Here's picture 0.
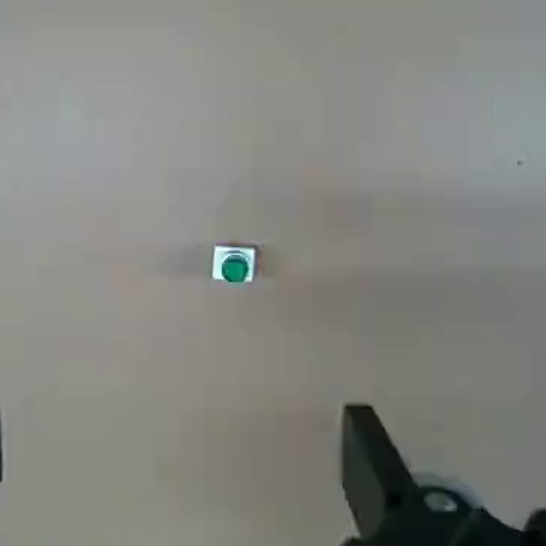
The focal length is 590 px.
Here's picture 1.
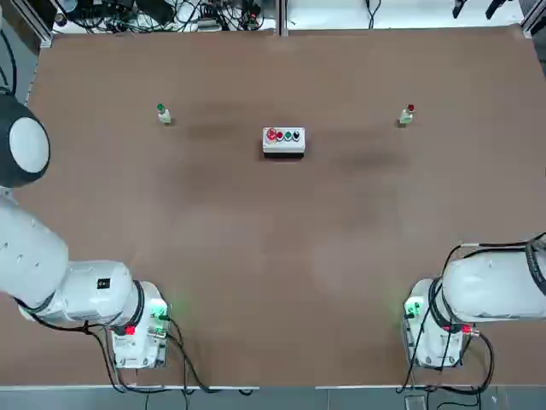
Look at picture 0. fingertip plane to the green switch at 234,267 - 35.6 centimetres
